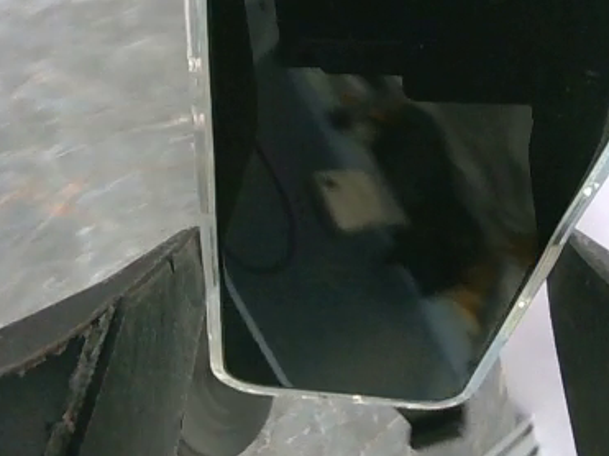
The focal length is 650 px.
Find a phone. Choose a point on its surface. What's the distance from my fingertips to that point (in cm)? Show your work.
Where the fingertips would meet: at (379, 234), depth ≈ 14.9 cm
Phone: at (427, 68), depth ≈ 10.7 cm
Ahead = object depth - fingertip depth = 10.7 - 14.9 = -4.2 cm
Right of the fingertips ≈ 0.8 cm
Down from the fingertips ≈ -3.3 cm
Straight-line distance = sqrt(ahead^2 + right^2 + down^2) = sqrt((-4.2)^2 + 0.8^2 + (-3.3)^2) = 5.4 cm
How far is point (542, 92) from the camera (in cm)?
11.0
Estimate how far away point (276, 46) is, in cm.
10.4
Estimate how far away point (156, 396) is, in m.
0.106
